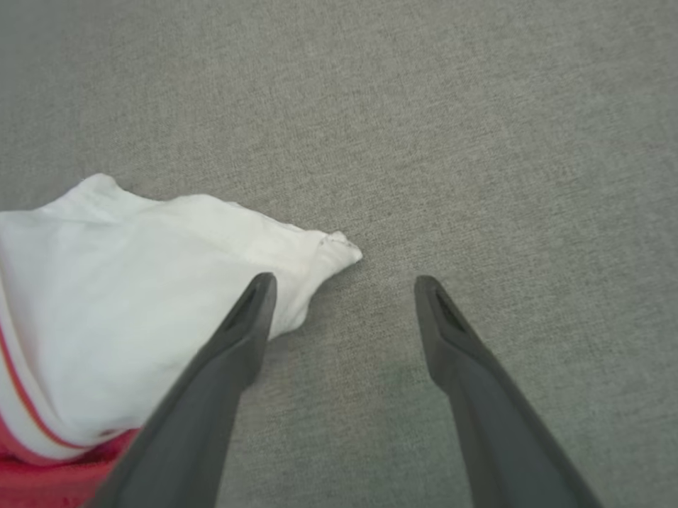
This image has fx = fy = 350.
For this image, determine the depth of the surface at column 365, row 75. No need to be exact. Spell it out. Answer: sixteen centimetres
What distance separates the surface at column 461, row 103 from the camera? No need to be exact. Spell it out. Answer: fifteen centimetres
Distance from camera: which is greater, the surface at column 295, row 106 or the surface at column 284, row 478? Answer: the surface at column 295, row 106
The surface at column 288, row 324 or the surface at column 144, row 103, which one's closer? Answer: the surface at column 288, row 324
